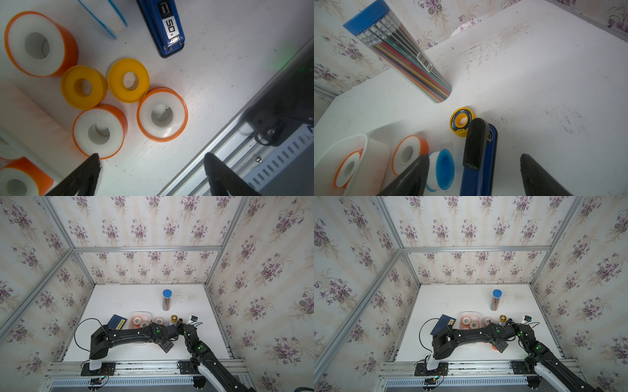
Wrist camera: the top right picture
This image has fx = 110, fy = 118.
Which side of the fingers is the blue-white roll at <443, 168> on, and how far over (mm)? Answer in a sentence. Measured sideways from the fingers, the position of the blue-white roll at <443, 168> is 46 mm left.
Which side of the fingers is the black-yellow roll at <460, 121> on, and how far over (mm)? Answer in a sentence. Measured sideways from the fingers, the position of the black-yellow roll at <460, 121> is 25 mm left.
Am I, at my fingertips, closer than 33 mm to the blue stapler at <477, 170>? No
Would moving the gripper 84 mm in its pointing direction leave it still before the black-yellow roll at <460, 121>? Yes
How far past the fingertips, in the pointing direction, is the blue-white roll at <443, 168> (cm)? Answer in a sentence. The forward distance from the fingertips along the gripper's pointing direction to the blue-white roll at <443, 168> is 4.5 cm.
